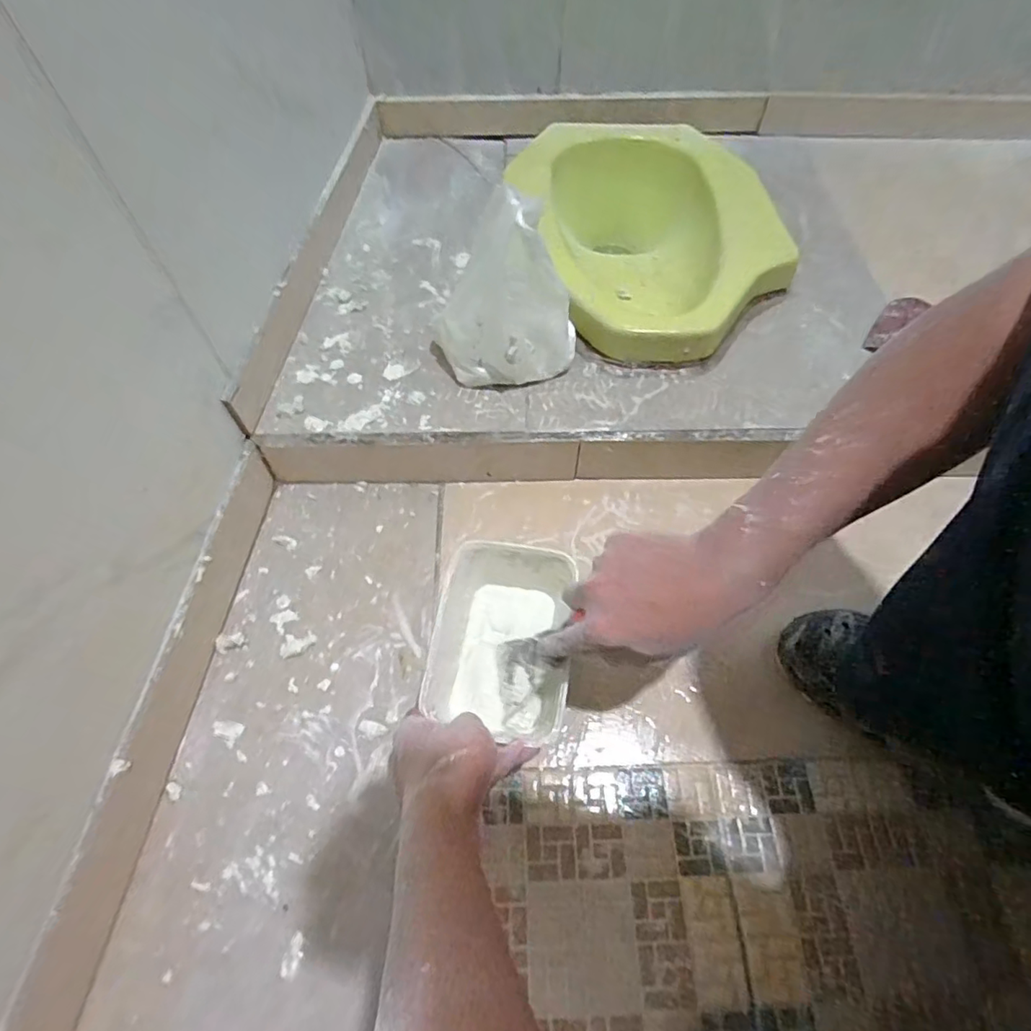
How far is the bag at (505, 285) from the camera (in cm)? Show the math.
Endpoints: (505, 182), (505, 386)
True size ≈ 20.0 cm
Apparent size = 386 − 182 = 204 px
Focal length ≈ 560 px
Depth = focal length × true size ÷ apparent size = 560 × 20.0 ÷ 204 = 54.9 cm
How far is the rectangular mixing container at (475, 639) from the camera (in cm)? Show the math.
Endpoints: (536, 547), (498, 742)
True size ≈ 18.3 cm
Apparent size = √((536 − 498)² + (742 − 547)²) = 199 px
Depth = focal length × true size ÷ apparent size = 560 × 18.3 ÷ 199 = 51.5 cm
